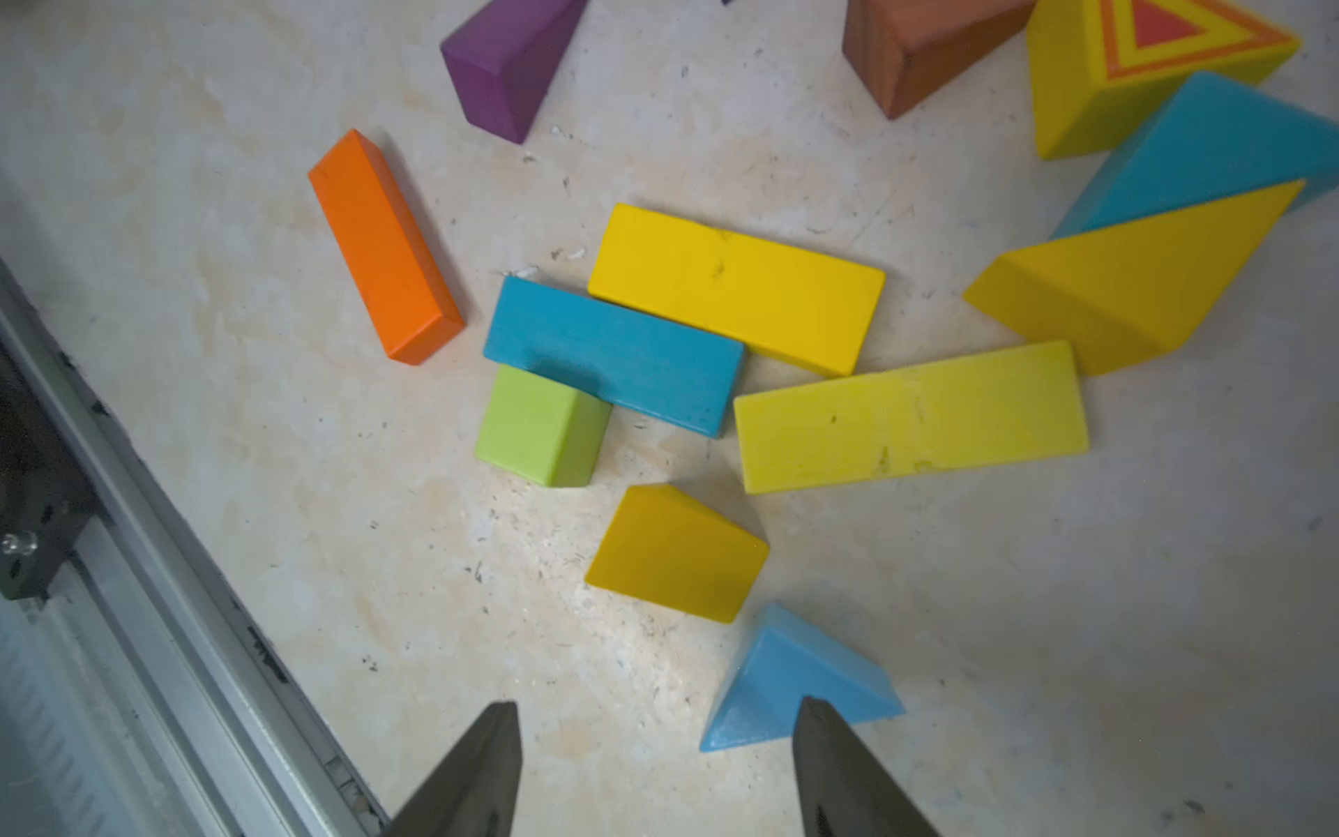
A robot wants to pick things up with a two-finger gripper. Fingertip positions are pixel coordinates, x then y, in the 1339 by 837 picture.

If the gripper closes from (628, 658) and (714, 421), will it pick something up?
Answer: Yes

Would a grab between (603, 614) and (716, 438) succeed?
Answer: Yes

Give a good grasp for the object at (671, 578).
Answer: [[655, 629], [731, 476]]

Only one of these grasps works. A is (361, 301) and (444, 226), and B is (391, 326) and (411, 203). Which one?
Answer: A

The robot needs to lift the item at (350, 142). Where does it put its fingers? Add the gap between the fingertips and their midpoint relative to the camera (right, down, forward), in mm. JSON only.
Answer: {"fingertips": [[352, 289], [441, 211]], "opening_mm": 51, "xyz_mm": [-110, -75, 194]}

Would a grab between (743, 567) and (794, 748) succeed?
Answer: Yes

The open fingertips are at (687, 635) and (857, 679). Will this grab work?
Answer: No

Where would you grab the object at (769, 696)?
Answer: [[758, 566], [810, 741]]

